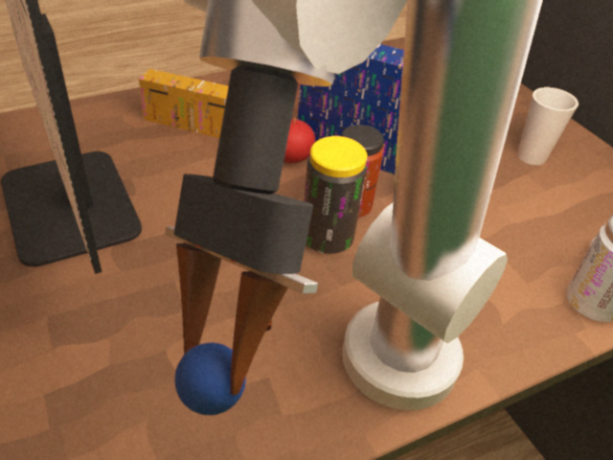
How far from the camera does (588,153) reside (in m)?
1.077

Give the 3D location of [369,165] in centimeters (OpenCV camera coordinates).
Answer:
(8.7, -9.0, 83.5)

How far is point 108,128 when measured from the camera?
1031 millimetres

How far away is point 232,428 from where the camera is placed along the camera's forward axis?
64.7cm

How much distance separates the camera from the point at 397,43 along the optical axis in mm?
1339

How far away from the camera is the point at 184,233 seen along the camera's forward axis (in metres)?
0.376

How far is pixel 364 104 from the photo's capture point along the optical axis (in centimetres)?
93.5

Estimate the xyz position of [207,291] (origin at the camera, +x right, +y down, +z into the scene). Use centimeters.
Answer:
(-6.5, 4.1, 39.4)

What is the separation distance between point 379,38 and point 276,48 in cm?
7.8

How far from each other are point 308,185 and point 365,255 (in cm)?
21.3

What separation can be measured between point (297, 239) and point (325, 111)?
0.668m

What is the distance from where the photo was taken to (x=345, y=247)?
845mm

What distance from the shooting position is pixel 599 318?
0.788 m

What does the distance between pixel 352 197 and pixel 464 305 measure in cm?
26.0

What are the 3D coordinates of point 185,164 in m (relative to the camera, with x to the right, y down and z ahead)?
(-0.198, -0.108, 0.974)

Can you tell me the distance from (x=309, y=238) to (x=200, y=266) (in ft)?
1.503

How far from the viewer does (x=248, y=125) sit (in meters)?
0.340
